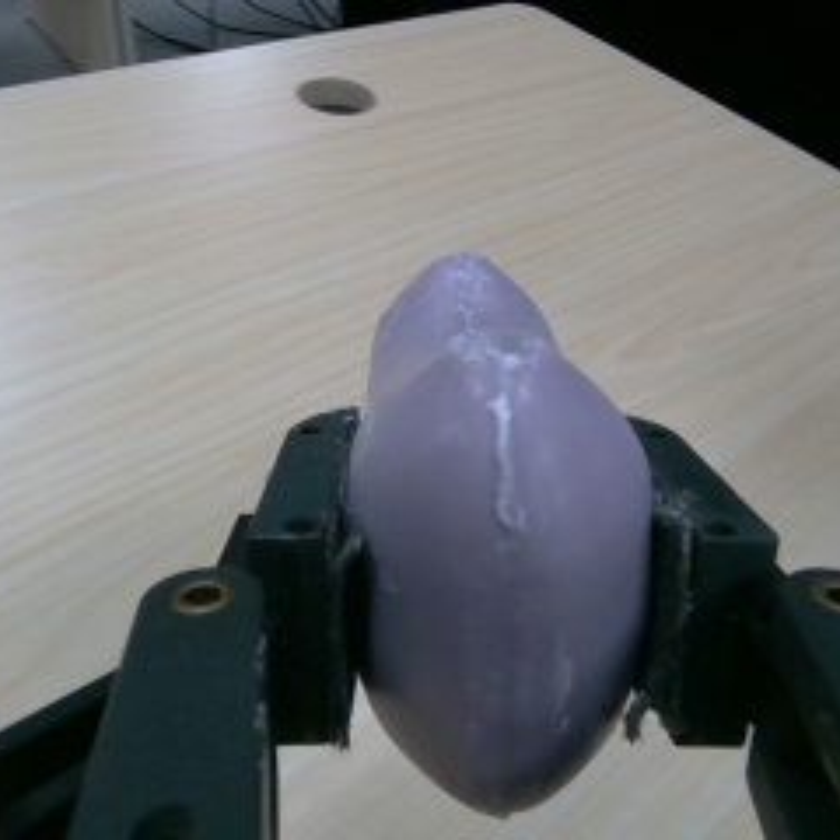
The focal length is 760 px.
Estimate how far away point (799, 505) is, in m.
0.30
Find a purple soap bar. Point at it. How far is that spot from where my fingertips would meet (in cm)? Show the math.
Where the fingertips would meet: pixel (481, 470), depth ≈ 11.4 cm
Purple soap bar: pixel (502, 491), depth ≈ 7.0 cm
Forward = object depth − fingertip depth = 7.0 − 11.4 = -4.4 cm
Right of the fingertips ≈ -0.2 cm
Down from the fingertips ≈ -0.1 cm
Straight-line distance = √(forward² + right² + down²) = √((-4.4)² + (-0.2)² + (-0.1)²) = 4.4 cm
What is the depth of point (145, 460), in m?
0.27
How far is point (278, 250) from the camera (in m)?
0.37
